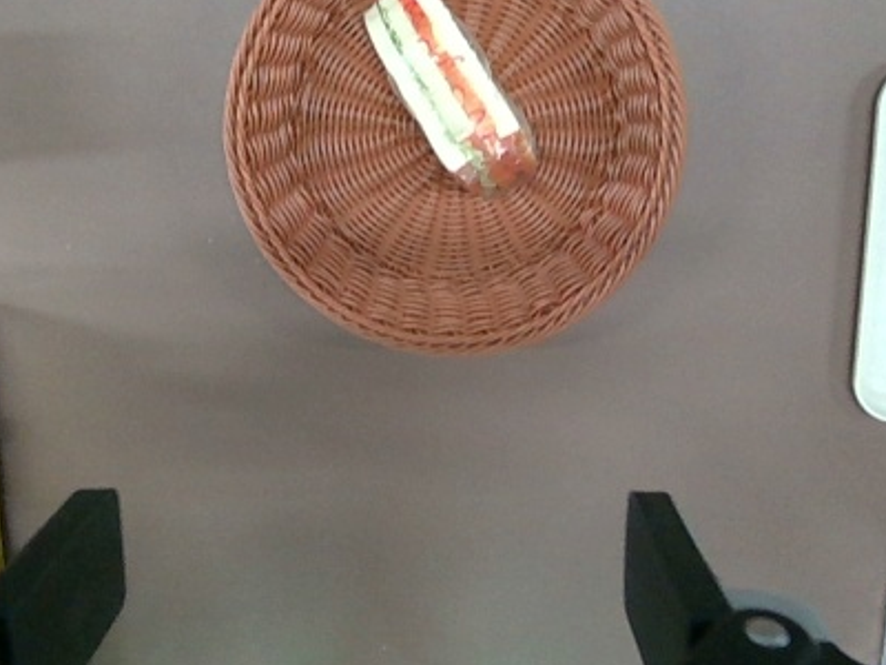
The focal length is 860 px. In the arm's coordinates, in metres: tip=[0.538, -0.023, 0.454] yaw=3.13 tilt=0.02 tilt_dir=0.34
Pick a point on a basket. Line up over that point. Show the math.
Basket: at (313, 218)
Where the gripper would land: (438, 193)
Offset right in the picture ≈ -0.086 m
Offset up in the picture ≈ -0.015 m
Picture right, in the arm's axes = (cos(yaw), sin(yaw)) = (cos(3.13), sin(3.13)) = (-1.000, 0.012)
Picture up, in the arm's axes = (-sin(yaw), cos(yaw)) = (-0.012, -1.000)
Move = offset right × picture right + offset up × picture up = -0.086 × (-1.000, 0.012) + (-0.015) × (-0.012, -1.000) = (0.086, 0.014) m
Target = tip + move = (0.538, -0.023) + (0.086, 0.014) = (0.624, -0.009) m
Distance to move = √(0.086² + 0.014²) = 0.087 m
Lined up before the move (within 0.02 m)? 0.087 ≥ 0.02, so no
